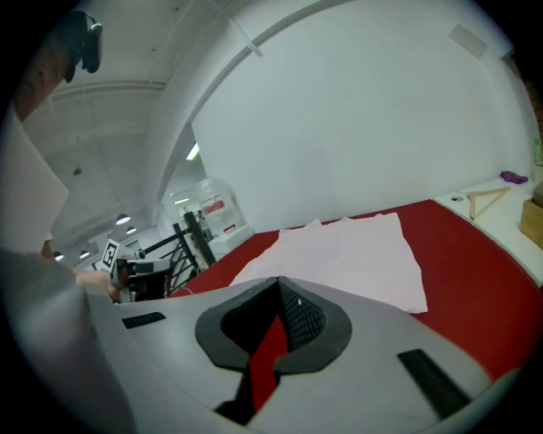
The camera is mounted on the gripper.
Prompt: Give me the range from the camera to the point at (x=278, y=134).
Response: Maybe 70.1 cm.

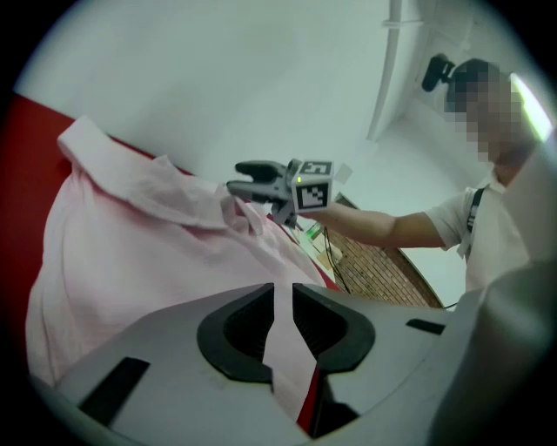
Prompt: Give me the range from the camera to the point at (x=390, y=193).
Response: Maybe 126.0 cm.

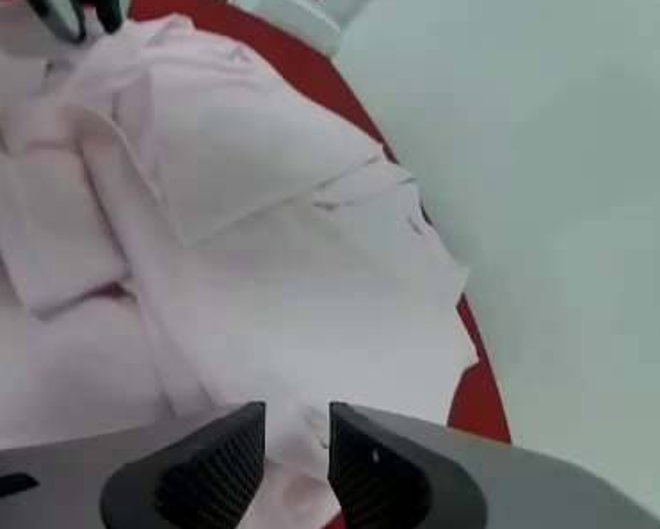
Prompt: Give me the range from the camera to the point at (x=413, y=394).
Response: Maybe 21.0 cm.

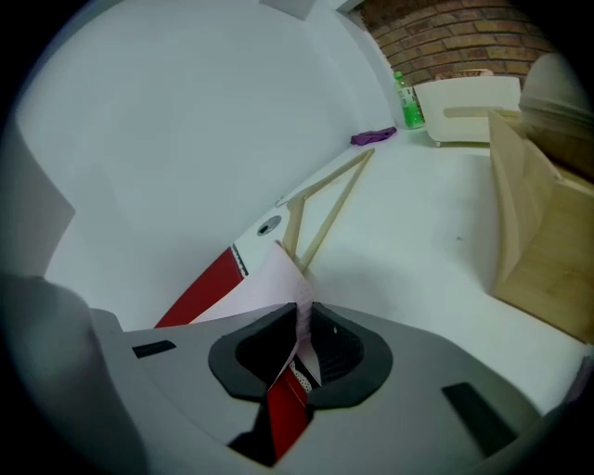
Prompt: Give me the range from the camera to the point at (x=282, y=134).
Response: Maybe 37.6 cm.

